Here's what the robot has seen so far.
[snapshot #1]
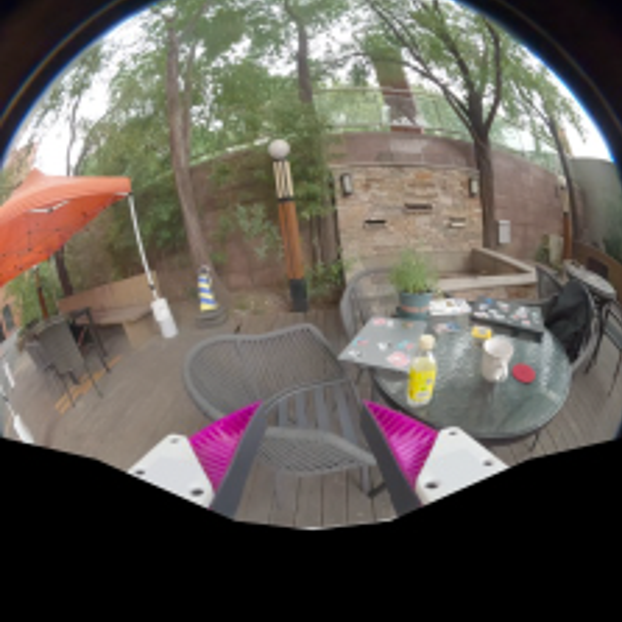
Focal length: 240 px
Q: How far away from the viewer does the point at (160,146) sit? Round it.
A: 2.3 metres.
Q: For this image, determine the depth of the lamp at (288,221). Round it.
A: 2.6 metres.
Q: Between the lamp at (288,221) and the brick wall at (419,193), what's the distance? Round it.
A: 2.2 metres.
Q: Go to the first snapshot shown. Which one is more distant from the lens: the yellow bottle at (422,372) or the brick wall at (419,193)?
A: The brick wall.
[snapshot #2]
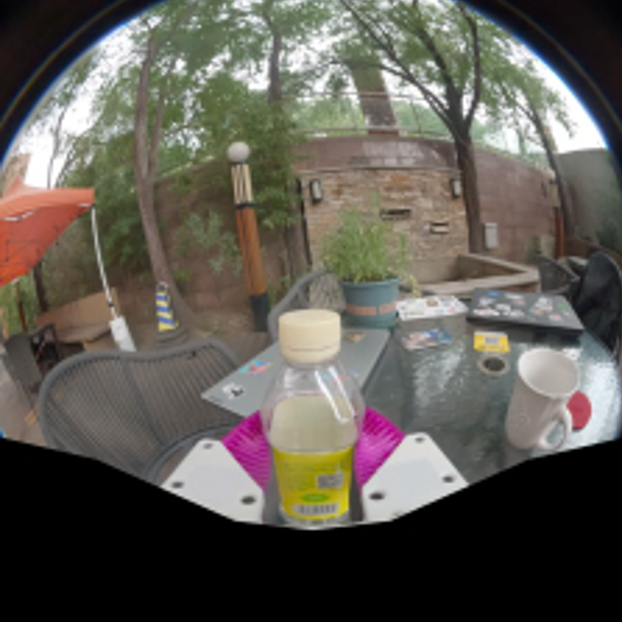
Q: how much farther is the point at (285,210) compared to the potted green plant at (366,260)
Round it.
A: 2.3 metres.
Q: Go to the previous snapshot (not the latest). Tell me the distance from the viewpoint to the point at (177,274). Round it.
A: 3.5 metres.
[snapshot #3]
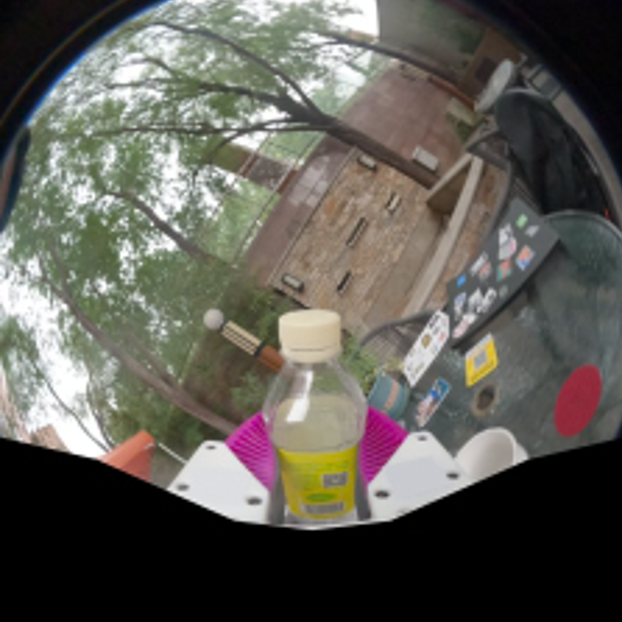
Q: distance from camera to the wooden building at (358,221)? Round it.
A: 3.4 metres.
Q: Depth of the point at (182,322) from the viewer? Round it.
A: 3.1 metres.
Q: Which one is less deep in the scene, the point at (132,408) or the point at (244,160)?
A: The point at (132,408).
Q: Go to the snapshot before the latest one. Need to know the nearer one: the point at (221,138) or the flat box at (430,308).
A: The flat box at (430,308).
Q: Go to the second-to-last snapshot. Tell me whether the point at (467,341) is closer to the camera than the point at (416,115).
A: Yes.
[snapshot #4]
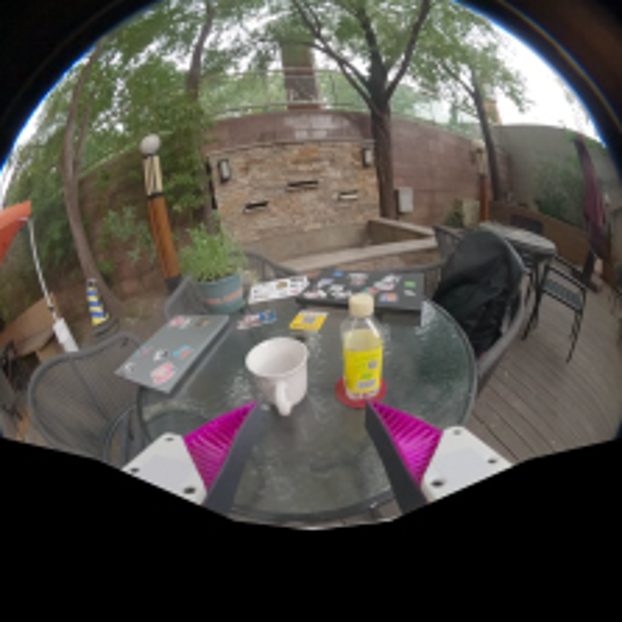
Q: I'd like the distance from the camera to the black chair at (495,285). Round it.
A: 0.6 metres.
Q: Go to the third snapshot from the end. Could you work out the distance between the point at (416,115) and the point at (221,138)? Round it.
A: 3.2 metres.
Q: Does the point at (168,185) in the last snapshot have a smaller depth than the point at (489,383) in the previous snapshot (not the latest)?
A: No.
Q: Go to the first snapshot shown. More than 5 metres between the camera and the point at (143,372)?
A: No.
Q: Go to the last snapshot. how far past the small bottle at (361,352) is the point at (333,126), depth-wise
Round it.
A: 2.8 metres.
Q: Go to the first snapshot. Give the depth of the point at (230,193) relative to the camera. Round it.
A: 3.0 metres.
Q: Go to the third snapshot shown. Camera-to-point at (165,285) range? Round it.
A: 3.0 metres.
